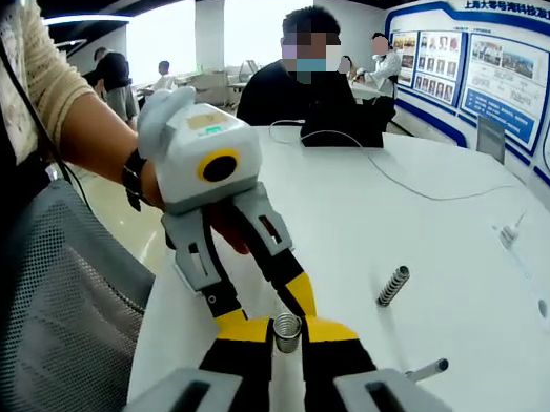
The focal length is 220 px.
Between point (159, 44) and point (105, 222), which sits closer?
point (105, 222)

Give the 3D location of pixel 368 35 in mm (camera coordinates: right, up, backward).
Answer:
(1746, 3371, -3082)

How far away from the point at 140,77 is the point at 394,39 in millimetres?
4972

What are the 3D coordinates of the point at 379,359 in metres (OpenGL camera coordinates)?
(0.095, -0.143, -0.153)

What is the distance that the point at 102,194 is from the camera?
5.859 feet

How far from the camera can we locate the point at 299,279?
15.9 cm

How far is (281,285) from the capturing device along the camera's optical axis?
0.15 m

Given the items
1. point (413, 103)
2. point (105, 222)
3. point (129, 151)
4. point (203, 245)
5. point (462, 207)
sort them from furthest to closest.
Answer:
point (413, 103) > point (105, 222) > point (462, 207) > point (129, 151) > point (203, 245)

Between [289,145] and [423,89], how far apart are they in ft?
10.63

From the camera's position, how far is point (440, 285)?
21.0 cm

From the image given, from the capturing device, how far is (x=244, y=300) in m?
0.21

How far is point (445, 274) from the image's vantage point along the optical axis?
22.1 centimetres

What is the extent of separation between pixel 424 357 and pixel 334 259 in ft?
0.53

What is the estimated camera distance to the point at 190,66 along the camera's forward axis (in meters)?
3.56

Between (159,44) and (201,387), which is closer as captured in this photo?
(201,387)

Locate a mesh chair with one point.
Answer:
(74, 302)

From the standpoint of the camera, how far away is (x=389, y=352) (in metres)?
0.16

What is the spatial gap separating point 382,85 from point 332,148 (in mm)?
2010
